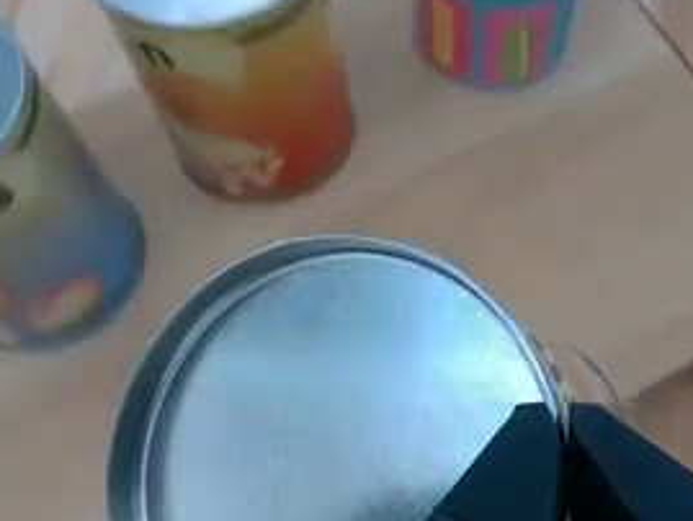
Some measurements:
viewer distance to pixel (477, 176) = 12.3 inches
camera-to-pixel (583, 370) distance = 10.9 inches
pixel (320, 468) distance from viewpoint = 4.5 inches
